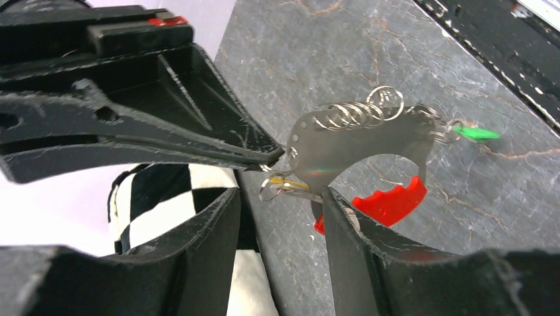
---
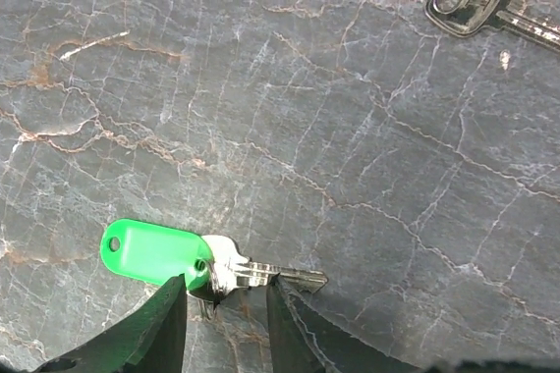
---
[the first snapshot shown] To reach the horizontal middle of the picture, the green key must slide left.
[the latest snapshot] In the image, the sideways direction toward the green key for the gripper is left.
